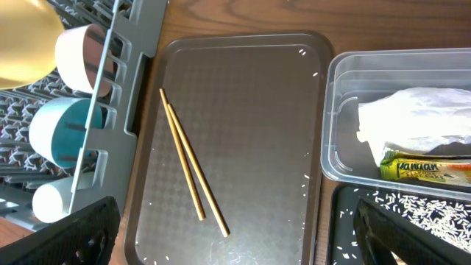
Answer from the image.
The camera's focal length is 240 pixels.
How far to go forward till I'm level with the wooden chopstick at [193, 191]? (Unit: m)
about 0.234 meters
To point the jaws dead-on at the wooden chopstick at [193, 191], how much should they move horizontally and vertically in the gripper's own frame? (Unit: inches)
2.5 inches left, 6.9 inches down
